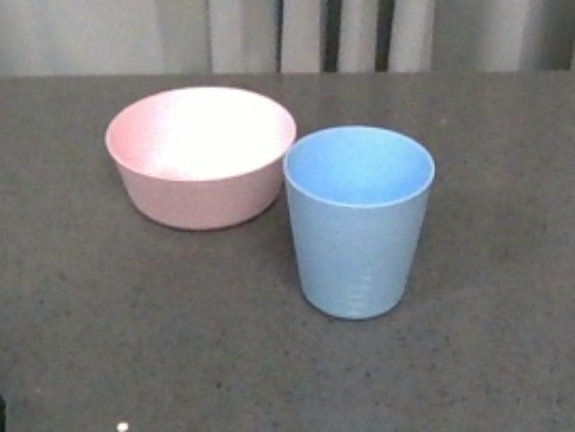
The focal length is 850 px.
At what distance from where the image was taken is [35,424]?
1.310ft

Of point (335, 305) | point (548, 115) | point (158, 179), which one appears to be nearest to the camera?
point (335, 305)

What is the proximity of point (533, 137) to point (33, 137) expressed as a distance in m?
0.376

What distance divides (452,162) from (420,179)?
16.8 cm

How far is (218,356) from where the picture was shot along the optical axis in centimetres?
43.8

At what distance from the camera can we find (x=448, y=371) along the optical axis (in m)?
0.429

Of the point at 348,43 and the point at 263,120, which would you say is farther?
the point at 348,43

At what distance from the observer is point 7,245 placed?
0.522m

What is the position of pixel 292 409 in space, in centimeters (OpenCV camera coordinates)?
(0.2, 9.3, 40.7)

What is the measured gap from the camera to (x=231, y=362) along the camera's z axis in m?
0.435

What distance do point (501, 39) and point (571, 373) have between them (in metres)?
0.381

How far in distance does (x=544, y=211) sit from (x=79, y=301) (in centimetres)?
29.8

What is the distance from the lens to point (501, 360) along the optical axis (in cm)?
43.5

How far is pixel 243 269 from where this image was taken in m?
0.502

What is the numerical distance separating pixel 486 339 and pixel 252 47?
14.45 inches

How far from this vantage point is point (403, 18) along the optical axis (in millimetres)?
700

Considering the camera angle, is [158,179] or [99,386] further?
[158,179]

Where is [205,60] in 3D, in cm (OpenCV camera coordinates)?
(-7.1, -13.4, 73.2)

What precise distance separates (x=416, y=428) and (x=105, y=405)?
0.149 metres

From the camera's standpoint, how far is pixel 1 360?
0.436 metres

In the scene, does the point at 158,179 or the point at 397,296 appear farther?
the point at 158,179

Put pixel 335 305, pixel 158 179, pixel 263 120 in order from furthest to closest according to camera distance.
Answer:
pixel 263 120
pixel 158 179
pixel 335 305

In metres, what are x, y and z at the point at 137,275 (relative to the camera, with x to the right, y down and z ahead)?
(-0.088, 0.035, 0.496)
